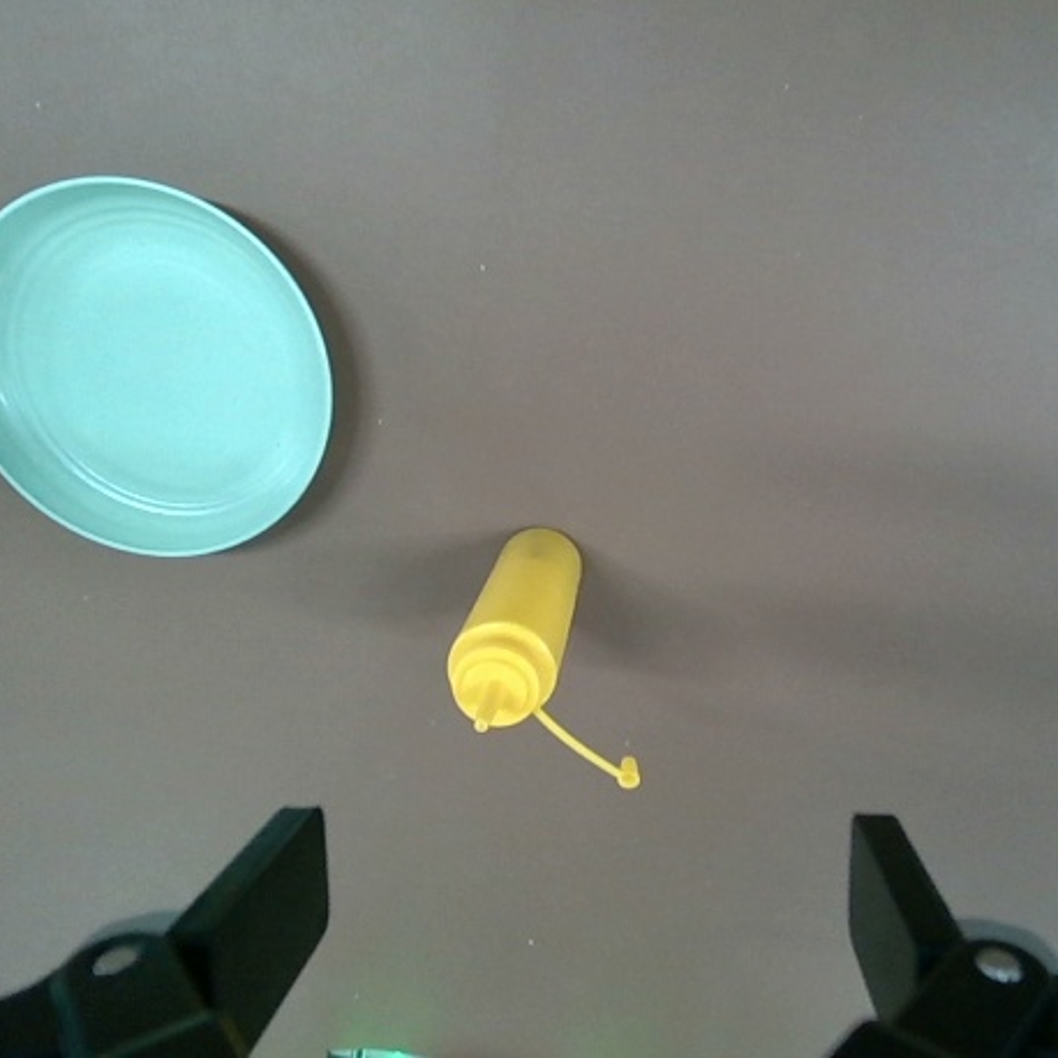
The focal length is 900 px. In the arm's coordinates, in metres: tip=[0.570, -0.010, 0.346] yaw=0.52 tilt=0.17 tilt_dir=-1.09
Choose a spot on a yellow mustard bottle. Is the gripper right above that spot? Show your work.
Yellow mustard bottle: at (507, 652)
Where the gripper would land: (632, 439)
Offset right in the picture: about -0.052 m
Offset up in the picture: about -0.060 m
Picture right, in the arm's axes = (cos(yaw), sin(yaw)) = (cos(0.52), sin(0.52)) = (0.868, 0.497)
Picture up, in the arm's axes = (-sin(yaw), cos(yaw)) = (-0.497, 0.868)
Move = offset right * picture right + offset up * picture up = -0.052 * (0.868, 0.497) + (-0.060) * (-0.497, 0.868) = (-0.015, -0.078) m
Goal = tip + move = (0.570, -0.010) + (-0.015, -0.078) = (0.555, -0.088) m
Distance to move = sqrt((-0.015)^2 + (-0.078)^2) = 0.079 m
Lined up (within 0.02 m)? 0.079 >= 0.02, so no
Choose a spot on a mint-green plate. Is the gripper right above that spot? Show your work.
Mint-green plate: at (137, 352)
Where the gripper would land: (632, 439)
Offset right in the picture: about -0.266 m
Offset up in the picture: about 0.052 m
Picture right, in the arm's axes = (cos(yaw), sin(yaw)) = (cos(0.52), sin(0.52)) = (0.868, 0.497)
Picture up, in the arm's axes = (-sin(yaw), cos(yaw)) = (-0.497, 0.868)
Move = offset right * picture right + offset up * picture up = -0.266 * (0.868, 0.497) + 0.052 * (-0.497, 0.868) = (-0.257, -0.087) m
Goal = tip + move = (0.570, -0.010) + (-0.257, -0.087) = (0.313, -0.097) m
Distance to move = sqrt((-0.257)^2 + (-0.087)^2) = 0.271 m
Lined up (within 0.02 m)? 0.271 >= 0.02, so no
